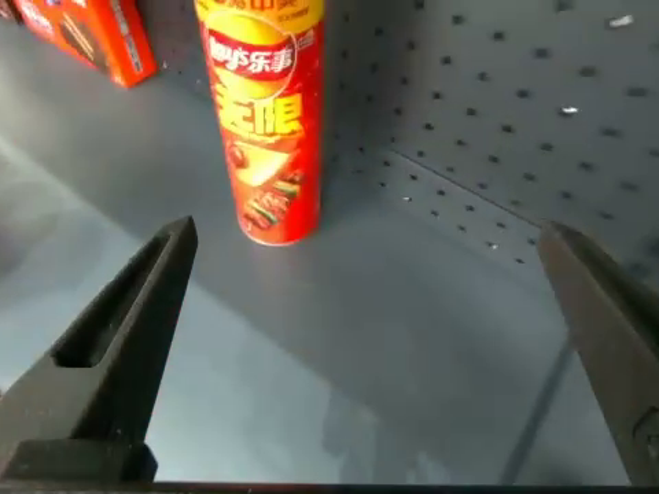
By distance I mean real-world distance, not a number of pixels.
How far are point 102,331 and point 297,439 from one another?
232mm

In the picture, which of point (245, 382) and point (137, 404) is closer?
point (137, 404)

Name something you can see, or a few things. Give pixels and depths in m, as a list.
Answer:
- standing chip can [261,124]: 0.264 m

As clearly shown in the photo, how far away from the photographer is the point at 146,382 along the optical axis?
0.090 meters

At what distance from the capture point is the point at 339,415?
30.0 cm

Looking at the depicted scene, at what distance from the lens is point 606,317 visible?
0.295 feet

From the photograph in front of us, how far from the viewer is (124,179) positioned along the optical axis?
1.305 ft

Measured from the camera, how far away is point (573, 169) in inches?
10.60

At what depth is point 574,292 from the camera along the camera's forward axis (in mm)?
102

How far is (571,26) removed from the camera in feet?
0.708

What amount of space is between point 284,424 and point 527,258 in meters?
0.221

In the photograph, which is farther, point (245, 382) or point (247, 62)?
point (245, 382)

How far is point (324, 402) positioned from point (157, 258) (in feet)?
0.753

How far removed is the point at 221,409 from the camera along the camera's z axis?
29.7cm

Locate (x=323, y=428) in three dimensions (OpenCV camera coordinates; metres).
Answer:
(-0.004, 0.120, 0.294)

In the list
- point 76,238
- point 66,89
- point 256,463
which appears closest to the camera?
point 256,463

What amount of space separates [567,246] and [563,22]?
16.7 centimetres

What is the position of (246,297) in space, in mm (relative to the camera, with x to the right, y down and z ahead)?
(-64, 39, 348)
